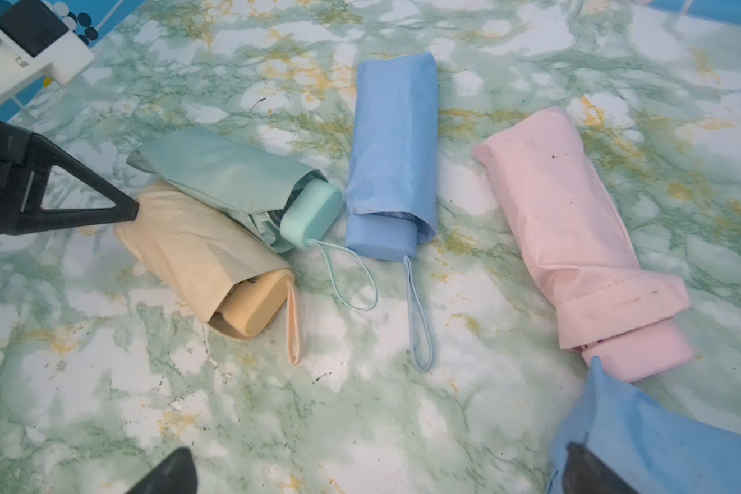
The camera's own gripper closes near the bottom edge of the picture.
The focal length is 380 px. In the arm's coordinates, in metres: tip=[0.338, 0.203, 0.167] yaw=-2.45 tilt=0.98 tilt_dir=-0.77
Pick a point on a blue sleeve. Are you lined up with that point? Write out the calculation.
Blue sleeve: at (713, 479)
Spot straight below the gripper: (410, 475)
Gap right in the image ~ 0.136 m
Gap up in the image ~ -0.002 m
Image right, in the arm's axes = (cos(yaw), sin(yaw)) = (cos(-2.45), sin(-2.45)) = (-0.770, -0.638)
Image up, in the arm's axes = (-sin(yaw), cos(yaw)) = (0.638, -0.770)
Move = gap right * image right + gap up * image up = 0.136 * (-0.770, -0.638) + (-0.002) * (0.638, -0.770) = (-0.106, -0.085) m
Goal = tip + move = (0.338, 0.203) + (-0.106, -0.085) = (0.232, 0.118) m
Length of the move = sqrt((-0.106)**2 + (-0.085)**2) = 0.136 m
Lined up (within 0.02 m)? 0.136 >= 0.02, so no
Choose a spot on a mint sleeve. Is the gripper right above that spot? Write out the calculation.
Mint sleeve: at (218, 170)
Spot straight below the gripper: (410, 475)
Gap right in the image ~ -0.138 m
Gap up in the image ~ 0.195 m
Image right, in the arm's axes = (cos(yaw), sin(yaw)) = (cos(-2.45), sin(-2.45)) = (-0.770, -0.638)
Image up, in the arm's axes = (-sin(yaw), cos(yaw)) = (0.638, -0.770)
Move = gap right * image right + gap up * image up = -0.138 * (-0.770, -0.638) + 0.195 * (0.638, -0.770) = (0.231, -0.062) m
Goal = tip + move = (0.338, 0.203) + (0.231, -0.062) = (0.569, 0.141) m
Length of the move = sqrt(0.231**2 + (-0.062)**2) = 0.239 m
Lined up (within 0.02 m)? 0.239 >= 0.02, so no
